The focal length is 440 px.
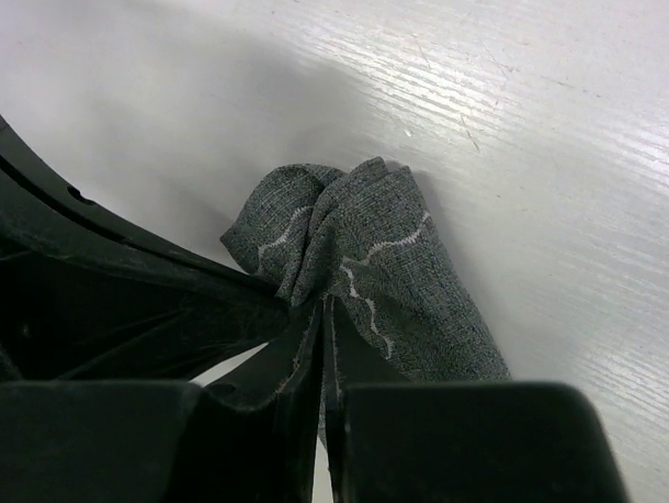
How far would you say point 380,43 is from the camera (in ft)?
0.536

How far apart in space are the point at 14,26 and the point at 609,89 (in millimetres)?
296

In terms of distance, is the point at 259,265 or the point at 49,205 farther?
the point at 259,265

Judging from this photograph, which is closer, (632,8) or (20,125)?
(632,8)

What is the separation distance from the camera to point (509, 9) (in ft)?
0.471

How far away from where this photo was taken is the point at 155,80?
210 mm

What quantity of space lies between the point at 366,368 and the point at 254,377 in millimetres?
22

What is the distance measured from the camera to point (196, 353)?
0.492 feet

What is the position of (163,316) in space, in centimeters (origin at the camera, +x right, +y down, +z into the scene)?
(-5.4, 2.1, 13.9)

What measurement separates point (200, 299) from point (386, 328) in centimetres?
6.9

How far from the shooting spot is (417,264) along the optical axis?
14.9cm

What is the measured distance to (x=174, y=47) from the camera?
20.1 cm

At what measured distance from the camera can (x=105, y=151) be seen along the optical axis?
232 mm

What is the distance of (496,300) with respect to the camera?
0.164m

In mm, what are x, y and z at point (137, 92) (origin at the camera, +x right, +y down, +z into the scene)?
(-98, -79, 216)

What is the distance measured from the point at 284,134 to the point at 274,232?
0.168 feet

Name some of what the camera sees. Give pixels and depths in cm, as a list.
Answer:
- napkin [393,259]: 15.0 cm

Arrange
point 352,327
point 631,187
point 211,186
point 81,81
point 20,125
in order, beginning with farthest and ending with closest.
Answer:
point 20,125 > point 81,81 > point 211,186 > point 631,187 > point 352,327
